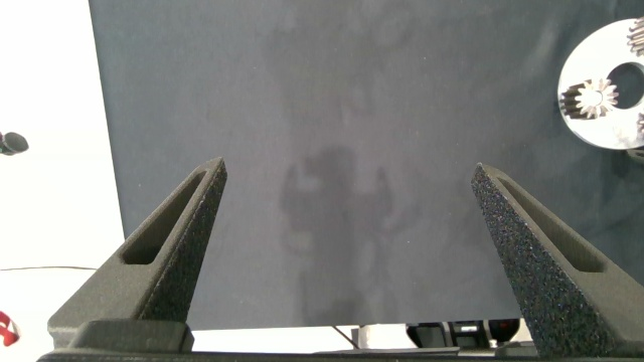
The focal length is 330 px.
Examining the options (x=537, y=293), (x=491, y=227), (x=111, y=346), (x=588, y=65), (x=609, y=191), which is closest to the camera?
(x=111, y=346)

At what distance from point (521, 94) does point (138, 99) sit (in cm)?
45.5

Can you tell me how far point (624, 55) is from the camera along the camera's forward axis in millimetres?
361

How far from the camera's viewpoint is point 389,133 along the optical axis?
389 mm

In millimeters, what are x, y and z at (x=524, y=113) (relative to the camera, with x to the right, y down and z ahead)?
(239, -80, 382)

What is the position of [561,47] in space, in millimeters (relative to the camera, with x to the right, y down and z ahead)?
(277, -153, 372)

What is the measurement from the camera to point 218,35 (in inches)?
14.96

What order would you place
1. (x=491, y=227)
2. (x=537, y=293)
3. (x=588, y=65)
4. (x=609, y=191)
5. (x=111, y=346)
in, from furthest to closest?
(x=609, y=191) → (x=588, y=65) → (x=491, y=227) → (x=537, y=293) → (x=111, y=346)

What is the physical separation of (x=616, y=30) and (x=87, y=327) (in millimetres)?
510

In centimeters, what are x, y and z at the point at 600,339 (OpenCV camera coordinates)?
(5.6, 3.2, 6.6)

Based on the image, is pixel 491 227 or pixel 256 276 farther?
pixel 256 276

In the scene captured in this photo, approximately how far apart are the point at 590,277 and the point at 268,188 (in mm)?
350

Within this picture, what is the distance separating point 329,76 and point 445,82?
0.136 metres

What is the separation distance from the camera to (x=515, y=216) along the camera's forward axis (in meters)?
0.096

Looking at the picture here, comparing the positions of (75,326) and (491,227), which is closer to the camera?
(75,326)

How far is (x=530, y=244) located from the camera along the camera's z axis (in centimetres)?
8.8

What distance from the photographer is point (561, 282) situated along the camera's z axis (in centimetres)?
7.6

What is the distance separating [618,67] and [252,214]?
46.0 centimetres

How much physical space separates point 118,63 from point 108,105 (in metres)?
0.051

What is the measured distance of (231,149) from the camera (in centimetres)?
39.5

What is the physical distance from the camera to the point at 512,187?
107 millimetres

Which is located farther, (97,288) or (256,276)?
(256,276)

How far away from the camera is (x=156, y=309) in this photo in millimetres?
71
